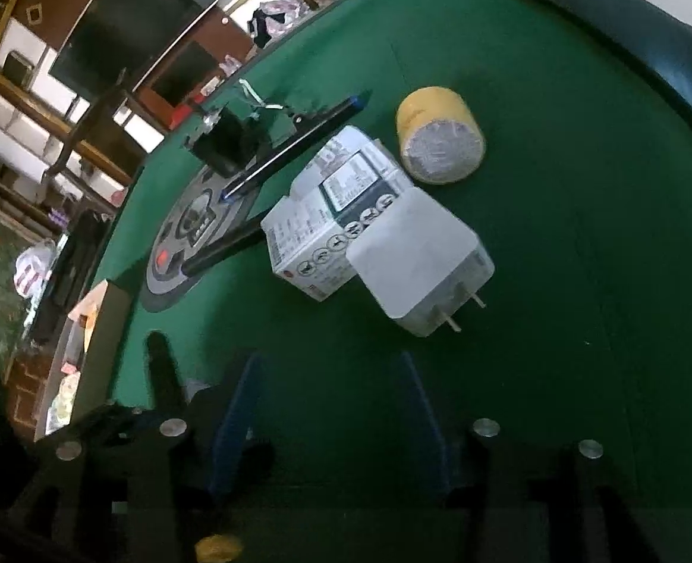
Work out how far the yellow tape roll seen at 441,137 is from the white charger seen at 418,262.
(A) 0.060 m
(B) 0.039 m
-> (A) 0.060 m
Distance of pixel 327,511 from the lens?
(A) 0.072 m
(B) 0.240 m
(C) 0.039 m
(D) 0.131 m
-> (D) 0.131 m
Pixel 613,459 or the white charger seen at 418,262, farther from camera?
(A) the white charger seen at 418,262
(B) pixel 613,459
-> (A) the white charger seen at 418,262
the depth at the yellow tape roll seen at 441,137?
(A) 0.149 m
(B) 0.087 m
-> (A) 0.149 m
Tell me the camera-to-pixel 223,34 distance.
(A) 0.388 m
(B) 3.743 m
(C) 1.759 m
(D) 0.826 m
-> (C) 1.759 m
